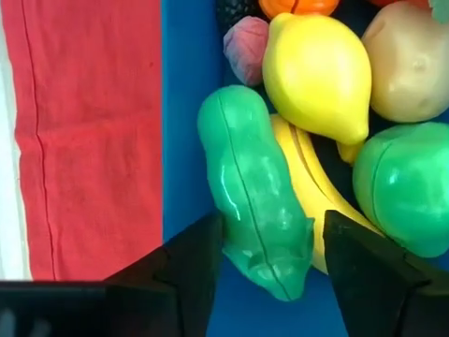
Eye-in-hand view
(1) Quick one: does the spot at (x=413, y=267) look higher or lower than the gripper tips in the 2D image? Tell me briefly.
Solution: The spot at (x=413, y=267) is lower in the 2D image.
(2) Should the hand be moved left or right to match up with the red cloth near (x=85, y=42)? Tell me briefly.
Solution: Should be left.
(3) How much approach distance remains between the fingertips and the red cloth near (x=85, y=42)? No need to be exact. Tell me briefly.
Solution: The red cloth near (x=85, y=42): 10 cm.
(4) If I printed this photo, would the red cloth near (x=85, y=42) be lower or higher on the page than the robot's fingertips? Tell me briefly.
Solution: In the photo, the red cloth near (x=85, y=42) appears higher than the robot's fingertips.
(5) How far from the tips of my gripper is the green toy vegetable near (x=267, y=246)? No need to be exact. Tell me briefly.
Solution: roughly 1 cm
